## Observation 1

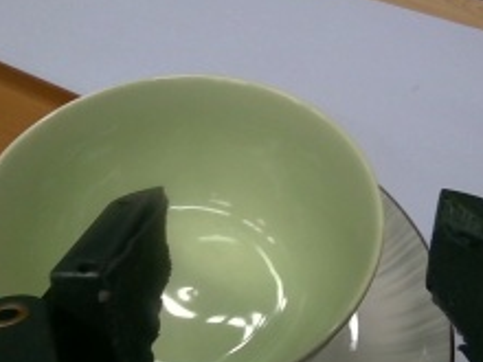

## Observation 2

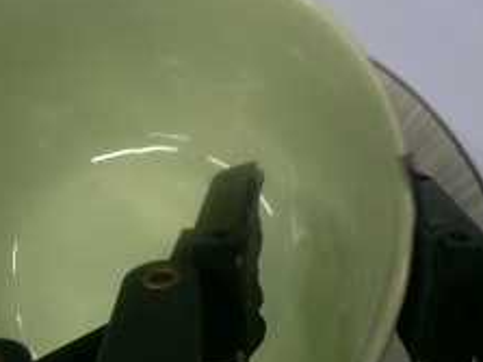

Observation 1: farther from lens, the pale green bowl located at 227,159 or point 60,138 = The pale green bowl located at 227,159.
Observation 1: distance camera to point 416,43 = 34.8 cm.
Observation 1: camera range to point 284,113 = 18.0 cm.
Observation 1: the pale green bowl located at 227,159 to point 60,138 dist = 6.4 cm.
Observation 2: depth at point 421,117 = 13.1 cm.
